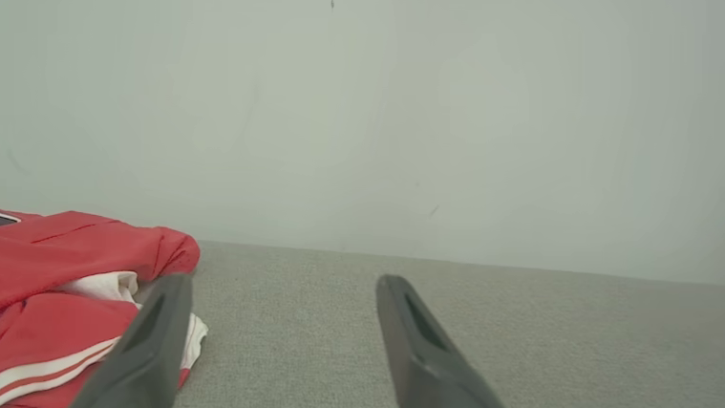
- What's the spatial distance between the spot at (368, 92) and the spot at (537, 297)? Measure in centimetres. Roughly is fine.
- 32cm
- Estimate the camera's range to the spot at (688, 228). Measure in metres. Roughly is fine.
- 0.79m
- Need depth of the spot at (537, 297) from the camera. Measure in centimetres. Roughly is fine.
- 46cm
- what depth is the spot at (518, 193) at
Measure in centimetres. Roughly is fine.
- 71cm
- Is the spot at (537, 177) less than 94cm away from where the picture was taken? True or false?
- true
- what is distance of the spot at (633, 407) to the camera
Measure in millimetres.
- 324mm
